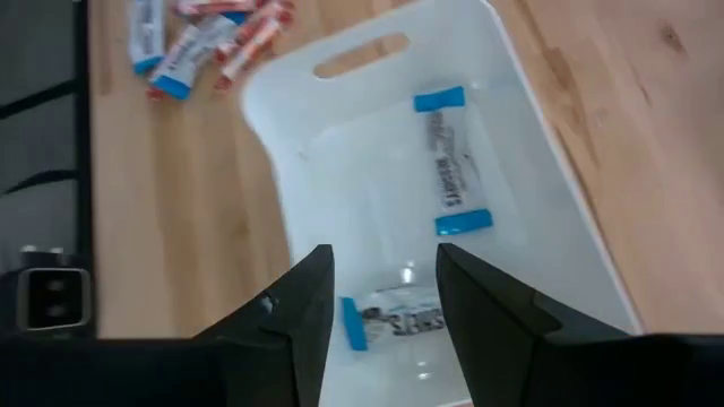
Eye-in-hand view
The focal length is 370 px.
the white bin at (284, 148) lateral offset from the gripper axis: 6 cm to the left
gripper advance to level with the white bin: 13 cm
